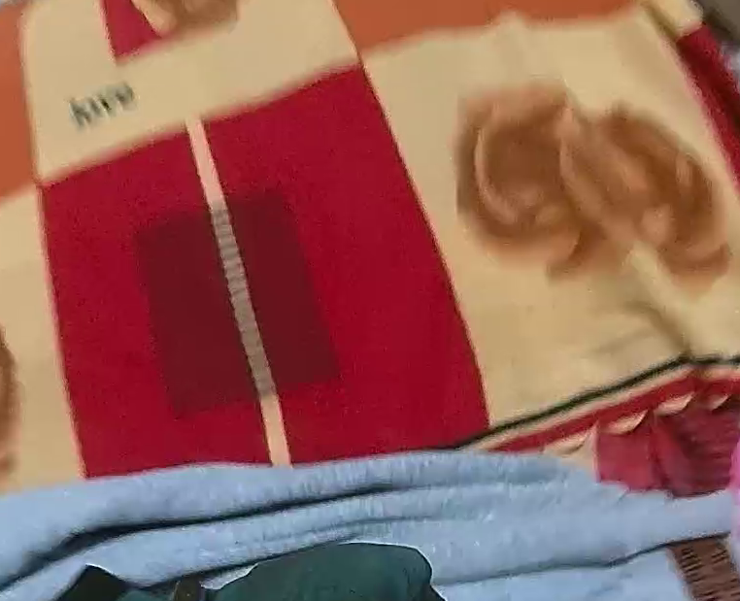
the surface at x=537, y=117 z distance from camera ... 16 in
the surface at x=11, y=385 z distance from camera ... 15 in
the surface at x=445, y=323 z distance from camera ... 15 in
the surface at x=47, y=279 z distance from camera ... 16 in
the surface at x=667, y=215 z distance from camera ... 14 in
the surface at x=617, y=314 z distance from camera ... 14 in
